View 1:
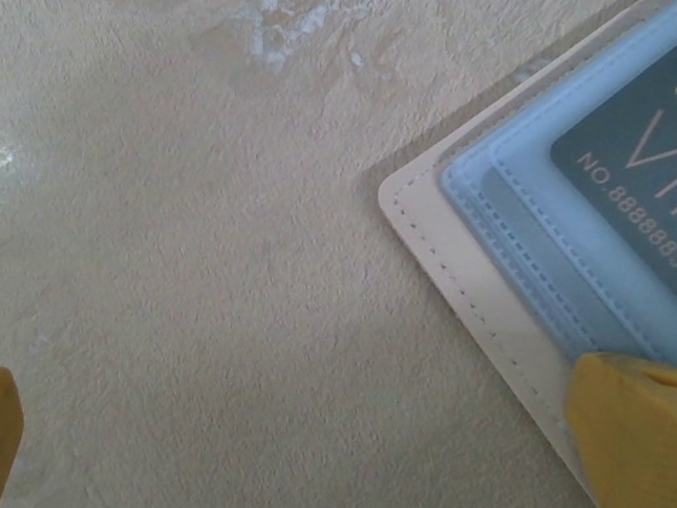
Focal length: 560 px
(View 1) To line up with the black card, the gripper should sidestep right.
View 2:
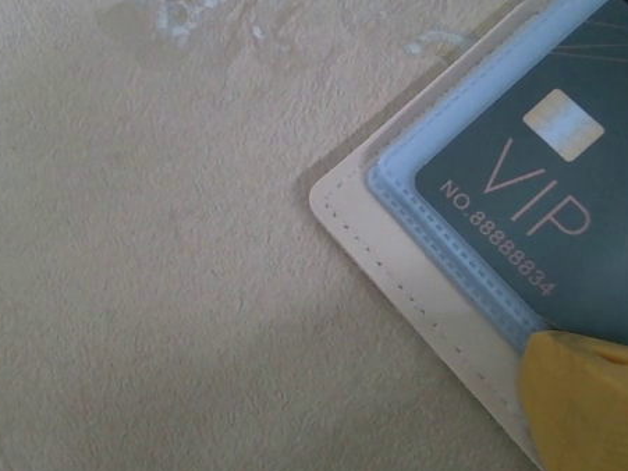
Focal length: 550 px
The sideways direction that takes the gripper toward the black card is right.
